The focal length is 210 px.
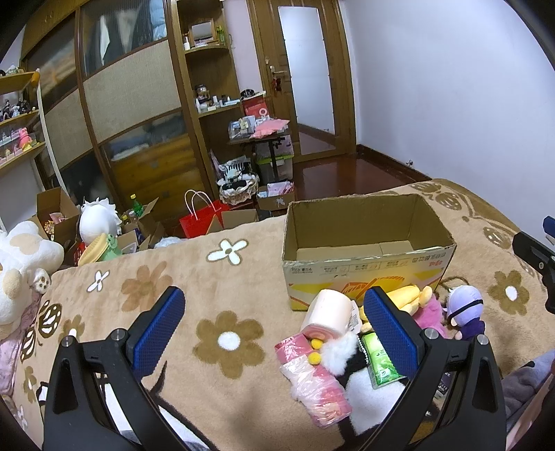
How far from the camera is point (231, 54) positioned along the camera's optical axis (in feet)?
3.60

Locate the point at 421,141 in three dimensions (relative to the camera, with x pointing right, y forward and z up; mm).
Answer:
(1114, 1251, 650)

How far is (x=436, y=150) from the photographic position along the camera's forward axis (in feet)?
3.73

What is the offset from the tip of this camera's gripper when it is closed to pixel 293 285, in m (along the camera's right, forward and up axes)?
(0.024, 0.141, -0.042)

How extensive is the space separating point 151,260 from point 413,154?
1.82m

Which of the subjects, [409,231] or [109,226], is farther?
[109,226]

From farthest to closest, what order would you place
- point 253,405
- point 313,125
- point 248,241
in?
point 313,125
point 248,241
point 253,405

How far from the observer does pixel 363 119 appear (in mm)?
1859

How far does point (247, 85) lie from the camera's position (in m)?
1.51

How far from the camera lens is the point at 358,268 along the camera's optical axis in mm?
238

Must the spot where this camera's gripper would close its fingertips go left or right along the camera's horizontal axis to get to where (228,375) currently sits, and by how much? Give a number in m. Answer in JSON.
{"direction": "left", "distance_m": 0.063}

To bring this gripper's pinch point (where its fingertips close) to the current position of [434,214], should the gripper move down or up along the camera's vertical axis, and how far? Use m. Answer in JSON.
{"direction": "up", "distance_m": 0.055}

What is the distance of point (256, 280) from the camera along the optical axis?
378 millimetres

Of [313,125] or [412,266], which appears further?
[313,125]

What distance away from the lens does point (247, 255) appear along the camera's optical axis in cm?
43.8

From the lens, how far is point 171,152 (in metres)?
1.23

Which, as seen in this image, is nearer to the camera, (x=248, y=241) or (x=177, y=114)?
(x=248, y=241)

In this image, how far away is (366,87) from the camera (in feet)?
5.25

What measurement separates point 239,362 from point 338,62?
2.29 metres

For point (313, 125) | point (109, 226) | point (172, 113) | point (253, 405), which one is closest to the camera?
point (253, 405)

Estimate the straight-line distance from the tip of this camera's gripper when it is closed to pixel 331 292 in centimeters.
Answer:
14.0

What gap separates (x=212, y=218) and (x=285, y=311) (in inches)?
26.81

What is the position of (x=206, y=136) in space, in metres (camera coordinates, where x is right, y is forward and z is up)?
(-0.471, 1.334, 0.624)

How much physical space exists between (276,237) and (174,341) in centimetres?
29.9

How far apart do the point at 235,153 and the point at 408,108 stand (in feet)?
4.62

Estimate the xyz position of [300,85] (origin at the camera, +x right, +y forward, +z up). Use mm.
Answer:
(234, 1661, 1311)

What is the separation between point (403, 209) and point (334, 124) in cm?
189.9
